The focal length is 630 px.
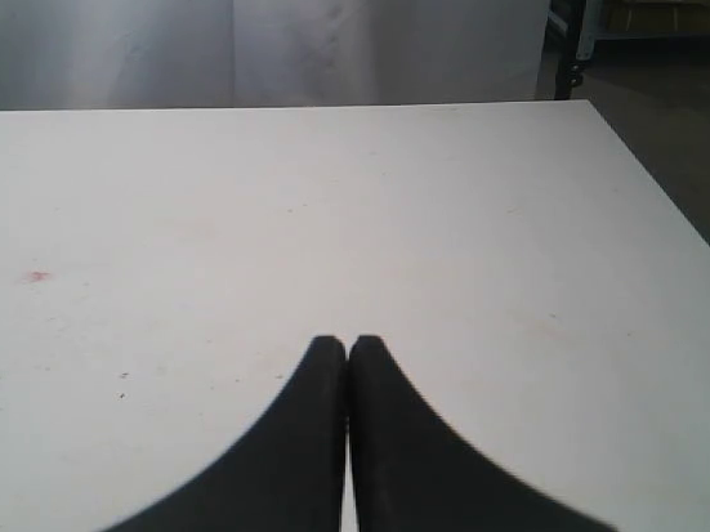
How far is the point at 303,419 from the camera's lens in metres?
0.086

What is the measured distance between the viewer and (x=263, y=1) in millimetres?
750

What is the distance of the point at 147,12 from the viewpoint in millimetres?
752

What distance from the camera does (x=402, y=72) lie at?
82.4 centimetres

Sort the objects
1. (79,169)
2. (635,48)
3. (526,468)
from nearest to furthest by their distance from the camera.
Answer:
(526,468)
(79,169)
(635,48)

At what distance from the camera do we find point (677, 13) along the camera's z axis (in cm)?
243.6

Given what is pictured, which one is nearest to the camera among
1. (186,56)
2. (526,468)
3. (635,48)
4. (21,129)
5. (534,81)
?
(526,468)

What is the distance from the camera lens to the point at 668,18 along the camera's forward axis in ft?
8.017

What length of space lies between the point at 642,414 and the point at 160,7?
0.680 m

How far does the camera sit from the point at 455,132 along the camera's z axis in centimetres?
61.6

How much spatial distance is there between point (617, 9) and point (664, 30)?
0.676 ft

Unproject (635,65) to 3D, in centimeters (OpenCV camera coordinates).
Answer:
(111.2, -79.8, 254.2)

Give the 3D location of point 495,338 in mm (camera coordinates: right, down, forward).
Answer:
(85, 43, 388)

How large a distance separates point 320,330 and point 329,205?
0.145 m

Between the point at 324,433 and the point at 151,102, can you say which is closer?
the point at 324,433

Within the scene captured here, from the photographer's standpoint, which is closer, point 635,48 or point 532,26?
point 532,26

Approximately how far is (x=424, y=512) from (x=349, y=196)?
1.528 ft

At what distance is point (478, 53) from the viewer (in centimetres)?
83.8

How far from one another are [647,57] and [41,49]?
2.506 metres

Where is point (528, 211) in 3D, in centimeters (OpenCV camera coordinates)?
(13.6, -4.3, 50.2)

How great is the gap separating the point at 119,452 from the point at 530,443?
0.676 feet

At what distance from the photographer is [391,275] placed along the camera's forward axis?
0.437 m

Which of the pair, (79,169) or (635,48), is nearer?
(79,169)
